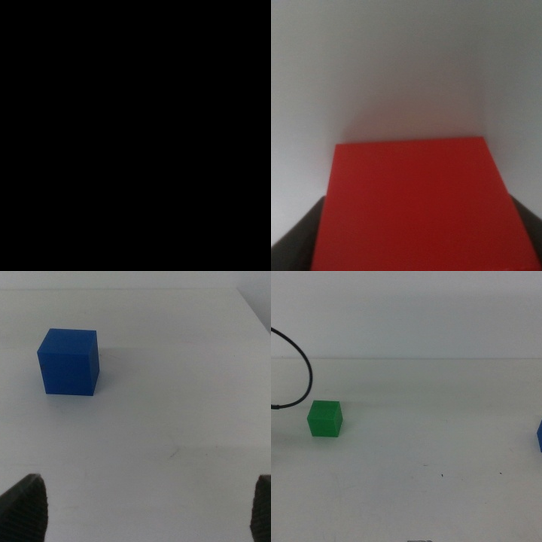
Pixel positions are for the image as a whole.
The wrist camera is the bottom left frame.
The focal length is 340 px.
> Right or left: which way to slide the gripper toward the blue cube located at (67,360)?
left
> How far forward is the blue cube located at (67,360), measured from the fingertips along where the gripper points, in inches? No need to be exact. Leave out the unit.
9
